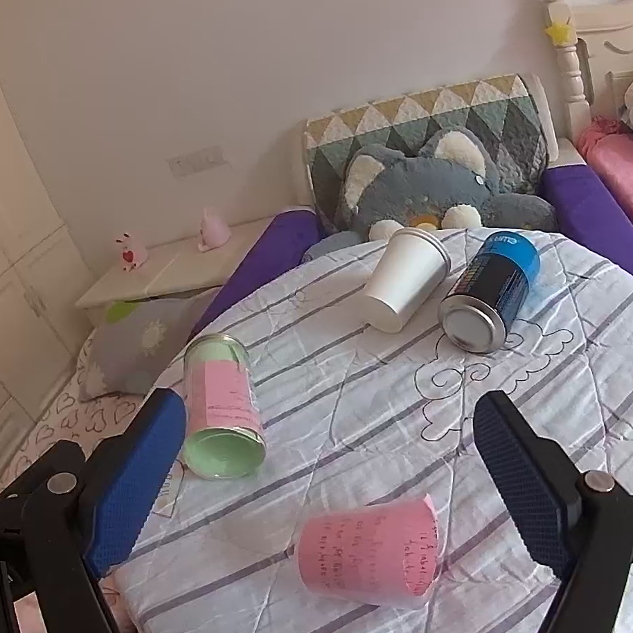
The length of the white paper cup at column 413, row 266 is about 4.4in.
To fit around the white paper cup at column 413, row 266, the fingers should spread 2.4in.
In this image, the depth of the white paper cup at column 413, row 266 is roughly 16.7in.
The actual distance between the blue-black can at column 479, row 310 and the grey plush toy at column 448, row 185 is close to 28.1in.
